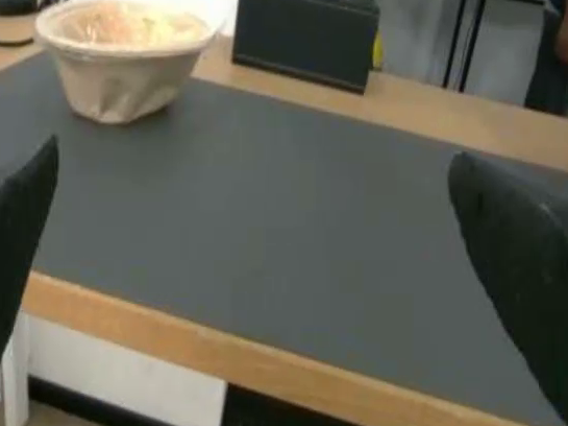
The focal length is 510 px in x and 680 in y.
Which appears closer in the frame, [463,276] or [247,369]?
[247,369]

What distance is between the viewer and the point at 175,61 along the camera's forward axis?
466mm

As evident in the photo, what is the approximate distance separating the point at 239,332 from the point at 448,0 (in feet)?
9.773

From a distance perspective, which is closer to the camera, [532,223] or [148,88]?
[532,223]

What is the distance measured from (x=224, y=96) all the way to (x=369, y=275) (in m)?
0.299

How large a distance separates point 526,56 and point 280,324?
9.626 feet

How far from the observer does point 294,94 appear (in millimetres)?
677

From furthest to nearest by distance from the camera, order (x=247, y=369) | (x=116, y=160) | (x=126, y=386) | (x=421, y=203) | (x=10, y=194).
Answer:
(x=126, y=386) → (x=421, y=203) → (x=116, y=160) → (x=247, y=369) → (x=10, y=194)

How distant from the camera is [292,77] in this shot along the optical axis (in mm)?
738

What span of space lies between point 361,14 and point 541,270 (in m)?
0.646

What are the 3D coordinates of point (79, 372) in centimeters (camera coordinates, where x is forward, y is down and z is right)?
(122.0, 29.7, -50.7)

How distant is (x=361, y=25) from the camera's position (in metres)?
0.711

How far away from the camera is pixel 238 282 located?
0.337m

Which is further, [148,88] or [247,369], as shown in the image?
[148,88]

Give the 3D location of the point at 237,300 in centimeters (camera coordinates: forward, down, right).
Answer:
(32.5, 4.1, -3.1)

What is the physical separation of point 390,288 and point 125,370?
38.58 inches

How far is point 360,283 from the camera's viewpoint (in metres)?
0.369

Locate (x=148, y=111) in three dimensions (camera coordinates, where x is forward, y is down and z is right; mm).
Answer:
(497, -77, -137)

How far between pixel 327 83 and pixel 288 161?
0.265 metres

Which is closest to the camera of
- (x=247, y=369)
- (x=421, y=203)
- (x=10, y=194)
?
(x=10, y=194)

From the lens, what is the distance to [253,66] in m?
0.736

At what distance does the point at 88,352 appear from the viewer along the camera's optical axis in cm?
120.1

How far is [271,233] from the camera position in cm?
39.4
